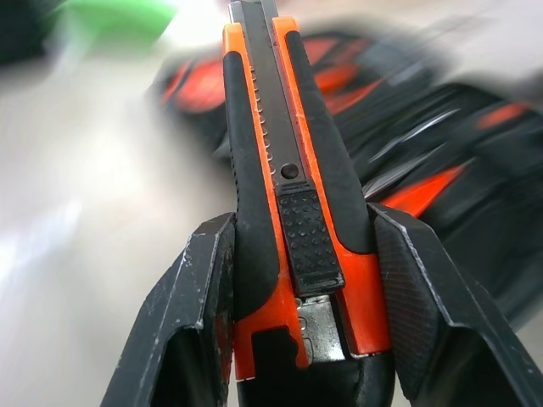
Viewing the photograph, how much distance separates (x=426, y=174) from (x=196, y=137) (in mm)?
152

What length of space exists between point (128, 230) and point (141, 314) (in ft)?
0.457

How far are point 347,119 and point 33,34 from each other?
251 mm

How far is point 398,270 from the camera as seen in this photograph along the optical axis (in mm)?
73

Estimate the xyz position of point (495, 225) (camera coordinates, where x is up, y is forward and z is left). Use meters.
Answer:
(-0.013, 0.193, -0.130)

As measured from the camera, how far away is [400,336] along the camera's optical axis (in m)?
0.072

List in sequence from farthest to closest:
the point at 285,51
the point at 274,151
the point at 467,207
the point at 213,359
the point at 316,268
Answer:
1. the point at 467,207
2. the point at 285,51
3. the point at 274,151
4. the point at 316,268
5. the point at 213,359

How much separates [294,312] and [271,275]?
0.035 ft

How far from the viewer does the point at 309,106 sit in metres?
0.117

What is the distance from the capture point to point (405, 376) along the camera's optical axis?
7.0cm

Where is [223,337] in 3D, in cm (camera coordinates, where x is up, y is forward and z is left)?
(-2.7, 6.8, 1.0)

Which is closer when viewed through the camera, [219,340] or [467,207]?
[219,340]

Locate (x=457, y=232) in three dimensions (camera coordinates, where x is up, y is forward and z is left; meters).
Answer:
(-0.016, 0.189, -0.106)

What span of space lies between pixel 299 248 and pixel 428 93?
0.232 m

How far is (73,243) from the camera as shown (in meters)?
0.183

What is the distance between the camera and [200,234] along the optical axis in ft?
0.254

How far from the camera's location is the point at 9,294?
163 millimetres

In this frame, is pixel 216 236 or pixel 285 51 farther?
pixel 285 51

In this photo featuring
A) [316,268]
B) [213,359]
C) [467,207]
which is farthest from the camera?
[467,207]

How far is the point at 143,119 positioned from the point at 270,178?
18.9 centimetres

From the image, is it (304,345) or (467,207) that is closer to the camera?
(304,345)

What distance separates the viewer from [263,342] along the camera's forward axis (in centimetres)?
7.8

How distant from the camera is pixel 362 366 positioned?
77mm
